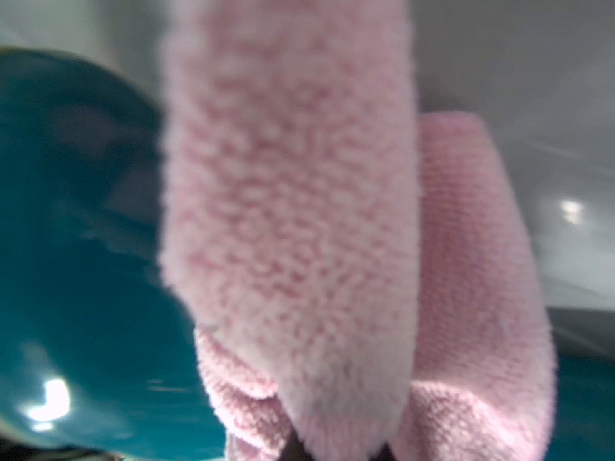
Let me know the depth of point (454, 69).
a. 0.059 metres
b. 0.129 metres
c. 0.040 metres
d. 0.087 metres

a. 0.059 metres

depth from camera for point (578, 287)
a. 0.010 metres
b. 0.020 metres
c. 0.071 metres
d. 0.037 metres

c. 0.071 metres

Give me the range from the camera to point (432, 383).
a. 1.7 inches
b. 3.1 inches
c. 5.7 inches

b. 3.1 inches

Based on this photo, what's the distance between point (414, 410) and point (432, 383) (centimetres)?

1.4 centimetres

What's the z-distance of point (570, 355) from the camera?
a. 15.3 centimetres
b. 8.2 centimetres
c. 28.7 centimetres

b. 8.2 centimetres

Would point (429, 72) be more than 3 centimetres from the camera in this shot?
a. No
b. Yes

b. Yes

